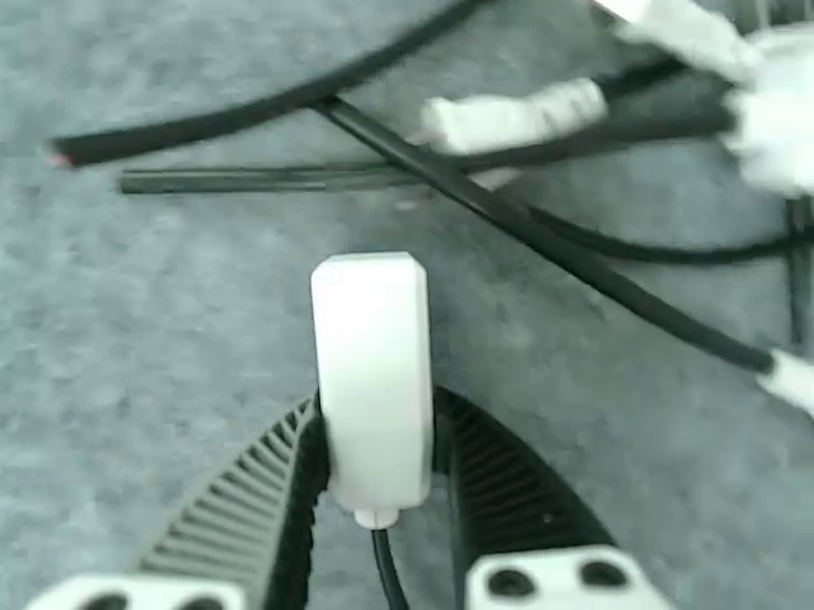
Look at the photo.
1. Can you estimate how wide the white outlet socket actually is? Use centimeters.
2.2 cm.
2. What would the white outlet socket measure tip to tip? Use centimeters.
5.7 cm.
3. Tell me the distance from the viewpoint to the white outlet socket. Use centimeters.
10.8 cm.
